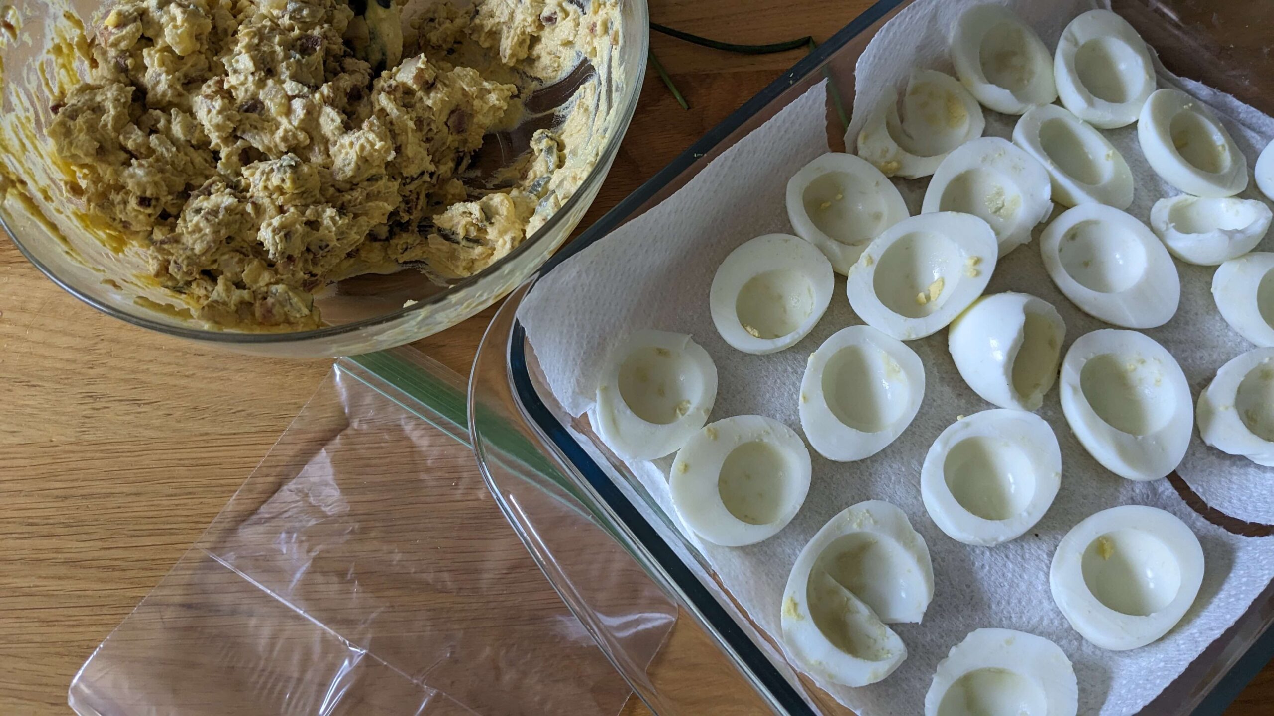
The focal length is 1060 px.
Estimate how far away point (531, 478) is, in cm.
35.8
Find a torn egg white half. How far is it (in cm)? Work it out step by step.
Location: (856, 594)
Edges: (822, 679), (892, 504)
Apparent size = √((892 − 822)² + (679 − 504)²) = 188 px
True size ≈ 5.8 cm
Distance from the camera = focal length × true size / apparent size = 1060 × 5.8 / 188 = 32.7 cm
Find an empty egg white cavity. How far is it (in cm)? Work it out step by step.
Location: (1111, 266)
Edges: (1050, 223), (1175, 313)
Apparent size = √((1175 − 1050)² + (313 − 223)²) = 154 px
True size ≈ 5.4 cm
Distance from the camera = focal length × true size / apparent size = 1060 × 5.4 / 154 = 37.2 cm
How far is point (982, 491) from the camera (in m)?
0.35
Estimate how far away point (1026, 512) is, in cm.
33.6
